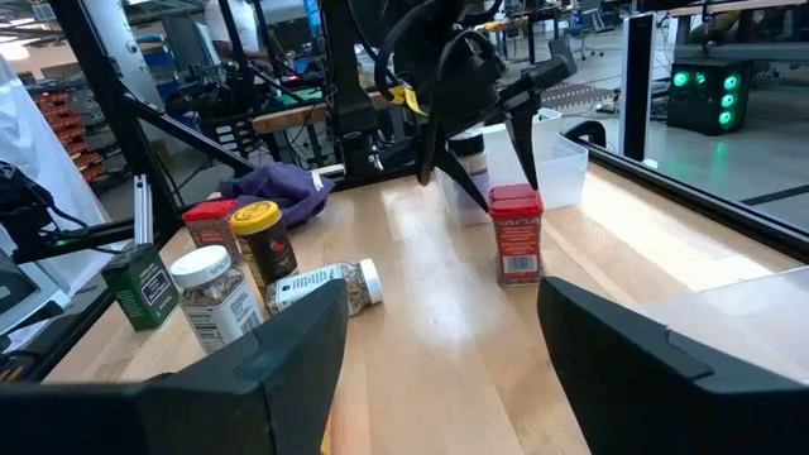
[request] What forward advance puts the fingertips level with the jar @ x=218, y=298?
[reply] roughly 7.7 inches
[request] What forward advance puts the fingertips level with the red-capped container @ x=515, y=202?
[reply] roughly 10.6 inches
[request] In the camera's picture, would you move the gripper up or down to point at the jar @ x=218, y=298?
[reply] down
[request] Compared with the jaws, is the jar @ x=218, y=298 on the left or the right?
[reply] left
[request] Exercise: find the lateral displacement from the fingertips to the red-capped container @ x=515, y=202.
[reply] right: 3.6 inches
